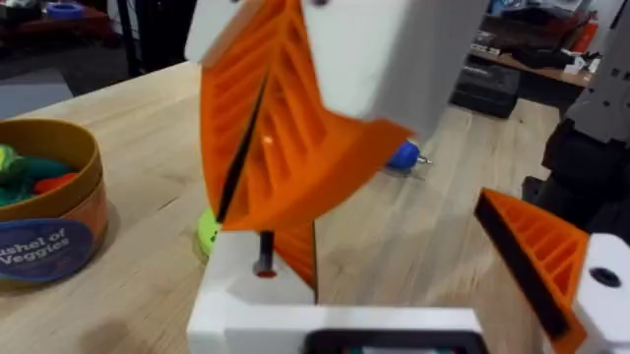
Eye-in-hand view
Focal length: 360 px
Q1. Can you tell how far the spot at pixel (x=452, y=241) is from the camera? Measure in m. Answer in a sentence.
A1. The spot at pixel (x=452, y=241) has a depth from the camera of 0.431 m.

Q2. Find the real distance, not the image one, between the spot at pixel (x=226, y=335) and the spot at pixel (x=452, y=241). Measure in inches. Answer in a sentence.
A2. Taking depth into account, the spot at pixel (x=226, y=335) and the spot at pixel (x=452, y=241) are 15.9 in apart.

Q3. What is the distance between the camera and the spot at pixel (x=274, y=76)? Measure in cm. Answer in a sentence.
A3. The spot at pixel (x=274, y=76) has a depth from the camera of 8.4 cm.

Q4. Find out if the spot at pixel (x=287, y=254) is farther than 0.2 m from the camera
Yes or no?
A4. No.

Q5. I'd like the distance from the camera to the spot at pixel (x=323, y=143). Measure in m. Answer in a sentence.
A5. The spot at pixel (x=323, y=143) has a depth from the camera of 0.070 m.

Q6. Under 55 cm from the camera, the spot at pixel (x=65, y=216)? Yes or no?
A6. Yes.

